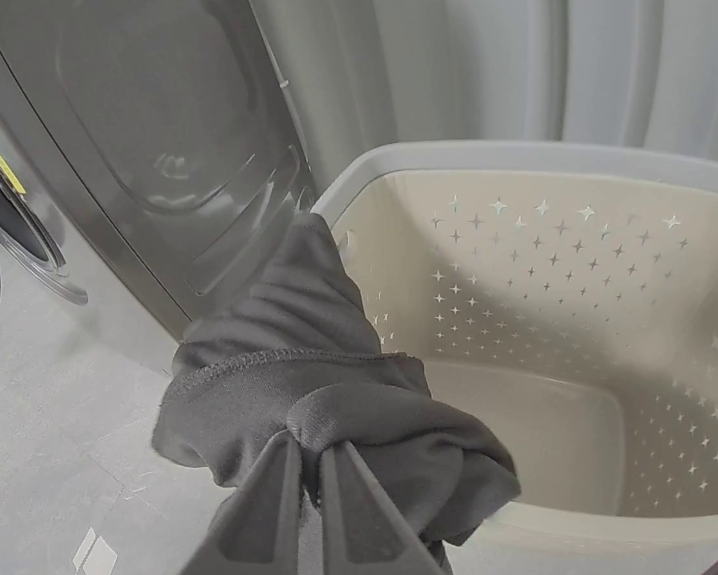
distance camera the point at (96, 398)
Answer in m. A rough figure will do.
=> 0.59
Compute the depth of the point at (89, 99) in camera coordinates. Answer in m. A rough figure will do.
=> 0.20
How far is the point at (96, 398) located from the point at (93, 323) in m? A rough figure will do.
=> 0.22
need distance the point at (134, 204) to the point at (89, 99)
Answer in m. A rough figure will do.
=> 0.11
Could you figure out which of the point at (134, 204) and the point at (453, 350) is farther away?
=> point at (453, 350)
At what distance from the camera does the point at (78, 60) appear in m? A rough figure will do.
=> 0.18
